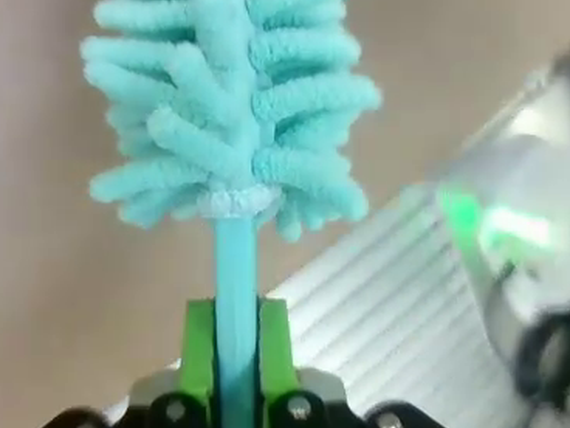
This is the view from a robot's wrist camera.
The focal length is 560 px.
Question: Of the two, the spot at pixel (x=58, y=281) and the spot at pixel (x=527, y=186), which is closest to the camera?
Answer: The spot at pixel (x=58, y=281)

Question: Depth of the spot at pixel (x=68, y=13) from the viewer? Measure in centimeters.
Answer: 25.4 cm

Question: Tell me if the spot at pixel (x=19, y=331) is nearer to the camera than 10 cm. (Y/N)
Answer: N

Question: Please tell me whether the spot at pixel (x=288, y=388) or the spot at pixel (x=510, y=314) is farther from the camera.
Answer: The spot at pixel (x=510, y=314)

